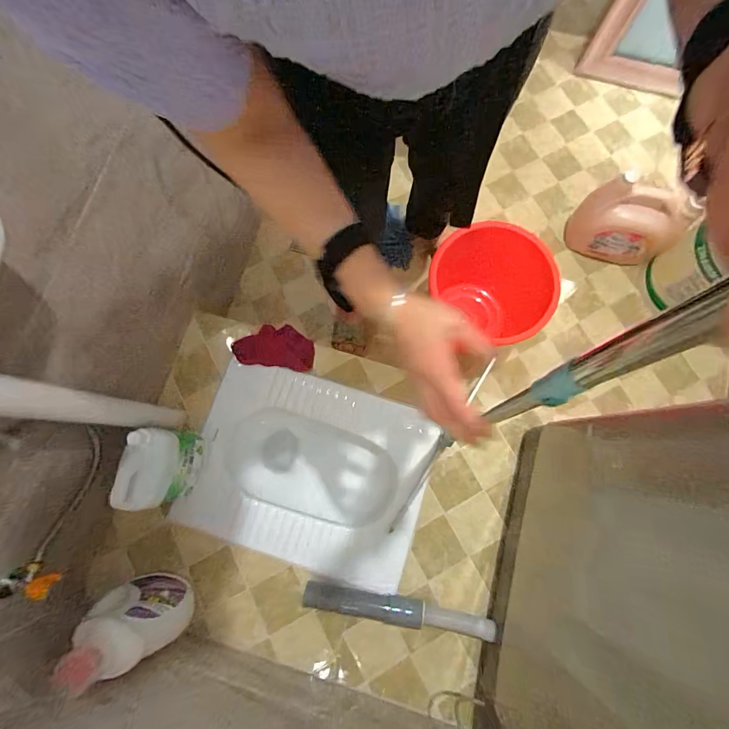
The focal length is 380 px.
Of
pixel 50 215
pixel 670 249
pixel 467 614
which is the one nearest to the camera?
pixel 50 215

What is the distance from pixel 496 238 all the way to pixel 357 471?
650 millimetres

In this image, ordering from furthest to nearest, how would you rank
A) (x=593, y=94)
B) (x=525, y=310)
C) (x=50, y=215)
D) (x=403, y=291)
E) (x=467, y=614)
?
(x=593, y=94), (x=525, y=310), (x=467, y=614), (x=50, y=215), (x=403, y=291)

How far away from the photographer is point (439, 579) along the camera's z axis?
2.715ft

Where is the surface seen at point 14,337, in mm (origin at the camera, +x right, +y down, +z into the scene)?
(-472, -36, 518)

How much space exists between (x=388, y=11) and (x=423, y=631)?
98.3 cm

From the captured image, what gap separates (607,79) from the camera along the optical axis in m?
1.226

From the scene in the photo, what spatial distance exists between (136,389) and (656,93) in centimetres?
163.6

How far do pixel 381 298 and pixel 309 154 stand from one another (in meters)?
0.153

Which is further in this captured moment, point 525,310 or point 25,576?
point 525,310

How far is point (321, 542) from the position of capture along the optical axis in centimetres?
86.1

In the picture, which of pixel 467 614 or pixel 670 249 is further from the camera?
pixel 670 249

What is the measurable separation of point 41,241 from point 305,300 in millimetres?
679

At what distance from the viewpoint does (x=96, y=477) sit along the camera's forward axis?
73.1cm

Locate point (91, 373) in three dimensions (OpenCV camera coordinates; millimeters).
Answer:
(-490, 16, 690)

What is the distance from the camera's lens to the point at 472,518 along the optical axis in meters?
0.860

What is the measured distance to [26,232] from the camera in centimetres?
50.0

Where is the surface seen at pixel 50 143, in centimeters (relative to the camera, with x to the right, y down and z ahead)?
(-42.6, -30.0, 52.2)

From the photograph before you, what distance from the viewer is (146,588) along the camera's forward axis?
2.434 feet

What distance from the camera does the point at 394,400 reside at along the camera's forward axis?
0.929 m

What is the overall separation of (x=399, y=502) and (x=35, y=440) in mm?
680

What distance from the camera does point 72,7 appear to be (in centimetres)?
17.8

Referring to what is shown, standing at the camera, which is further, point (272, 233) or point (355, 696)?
point (272, 233)
